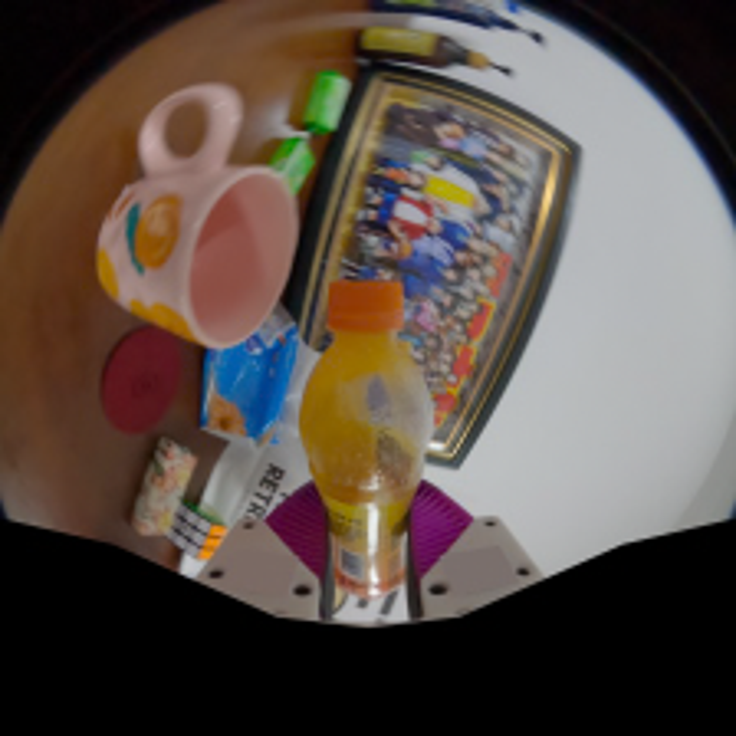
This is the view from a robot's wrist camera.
> Which is nearest the camera out of the pink mug located at x=192, y=231 and the blue packet located at x=248, y=386? Use a full sentence.
Weighing the pink mug located at x=192, y=231 against the blue packet located at x=248, y=386 for camera distance, the nearer is the pink mug.
> In this picture, how far from the camera is the small labelled box located at x=165, y=487, in inches? Use a full sentence.
The distance from the camera to the small labelled box located at x=165, y=487 is 7.9 inches.
> What's the depth to the surface at x=425, y=323, in inches? Use a full sentence.
The surface at x=425, y=323 sits 15.7 inches from the camera.
> What depth does the camera see the surface at x=205, y=310 at, in inches? Use a full sentence.
The camera's distance to the surface at x=205, y=310 comes out to 5.8 inches.
> Tell me the distance between the blue packet located at x=248, y=386 and the surface at x=464, y=264. I need it in inches. Reply in plain English.
Straight-line distance, the blue packet located at x=248, y=386 to the surface at x=464, y=264: 12.3 inches.
> I want to know how far the surface at x=504, y=142 is from the camera. I need it in inches. Use a full sentence.
The camera sees the surface at x=504, y=142 at a depth of 10.8 inches.
